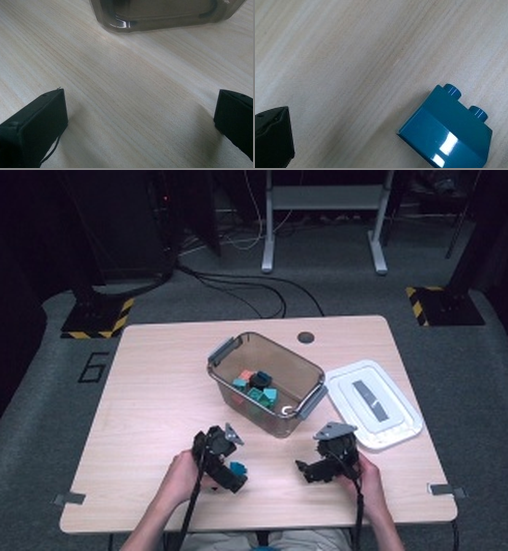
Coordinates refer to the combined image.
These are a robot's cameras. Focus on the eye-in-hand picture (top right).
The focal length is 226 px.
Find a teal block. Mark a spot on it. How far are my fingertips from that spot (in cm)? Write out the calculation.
Where the fingertips would meet: at (399, 118), depth ≈ 11.4 cm
Teal block: at (446, 135), depth ≈ 8.3 cm
Forward = object depth - fingertip depth = 8.3 - 11.4 = -3.1 cm
Right of the fingertips ≈ 1.5 cm
Down from the fingertips ≈ 0.4 cm
Total distance = √(forward² + right² + down²) = √((-3.1)² + 1.5² + 0.4²) = 3.5 cm
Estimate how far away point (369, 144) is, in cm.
11.5
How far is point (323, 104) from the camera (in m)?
0.118
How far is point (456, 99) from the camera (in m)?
0.105
